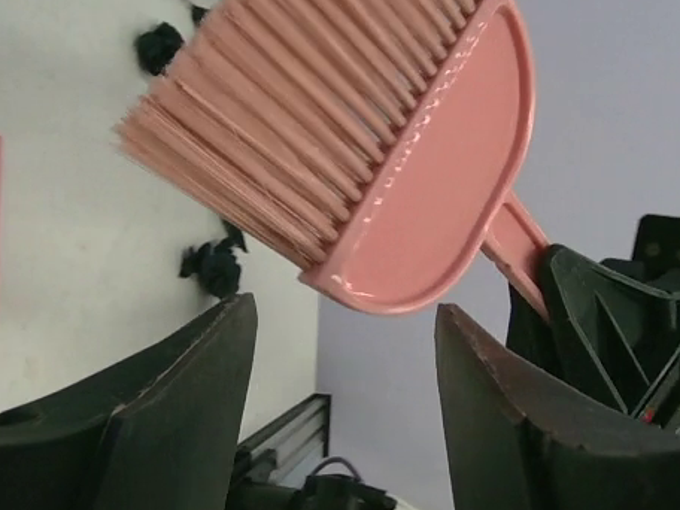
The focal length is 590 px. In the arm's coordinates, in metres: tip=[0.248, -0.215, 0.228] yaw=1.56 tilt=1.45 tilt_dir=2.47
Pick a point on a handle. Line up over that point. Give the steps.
Handle: at (516, 243)
Going straight down, the gripper lands: left of the picture
Gap right in the picture ≈ 0.081 m
Gap up in the picture ≈ 0.019 m
Picture right, in the arm's axes = (cos(yaw), sin(yaw)) = (cos(1.56), sin(1.56)) = (0.011, 1.000)
Picture up, in the arm's axes = (-sin(yaw), cos(yaw)) = (-1.000, 0.011)
Move = gap right × picture right + gap up × picture up = 0.081 × (0.011, 1.000) + 0.019 × (-1.000, 0.011) = (-0.018, 0.081) m
Target = tip + move = (0.248, -0.215) + (-0.018, 0.081) = (0.230, -0.134) m
Length of the move = √((-0.018)² + 0.081²) = 0.083 m
Lined up before the move (within 0.02 m)? 0.083 ≥ 0.02, so no
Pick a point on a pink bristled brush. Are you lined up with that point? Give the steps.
Pink bristled brush: at (343, 109)
Going straight down, the gripper lands: left of the picture
Gap right in the picture ≈ 0.012 m
Gap up in the picture ≈ 0.054 m
Picture right, in the arm's axes = (cos(yaw), sin(yaw)) = (cos(1.56), sin(1.56)) = (0.011, 1.000)
Picture up, in the arm's axes = (-sin(yaw), cos(yaw)) = (-1.000, 0.011)
Move = gap right × picture right + gap up × picture up = 0.012 × (0.011, 1.000) + 0.054 × (-1.000, 0.011) = (-0.054, 0.013) m
Target = tip + move = (0.248, -0.215) + (-0.054, 0.013) = (0.194, -0.202) m
Length of the move = √((-0.054)² + 0.013²) = 0.056 m
Lined up (within 0.02 m)? 0.056 ≥ 0.02, so no
